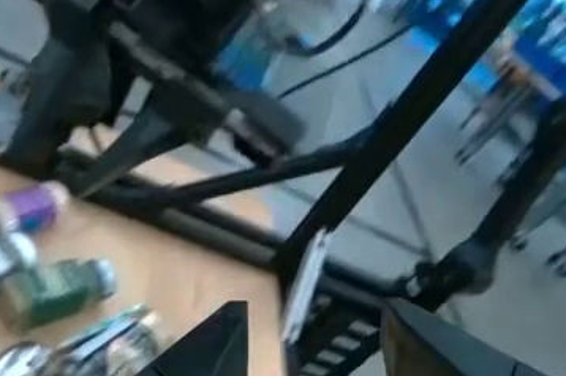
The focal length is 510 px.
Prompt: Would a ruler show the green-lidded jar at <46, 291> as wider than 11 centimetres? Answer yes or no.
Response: no

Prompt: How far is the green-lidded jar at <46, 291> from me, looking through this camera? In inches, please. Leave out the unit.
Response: 18.5

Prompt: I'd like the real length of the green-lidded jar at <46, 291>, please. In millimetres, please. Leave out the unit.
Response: 110

